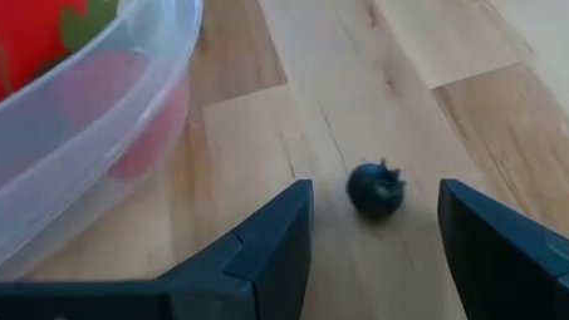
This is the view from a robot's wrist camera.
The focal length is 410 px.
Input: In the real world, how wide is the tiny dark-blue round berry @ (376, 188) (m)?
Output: 0.015 m.
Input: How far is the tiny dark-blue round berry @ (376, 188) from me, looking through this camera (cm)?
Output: 10.8 cm.
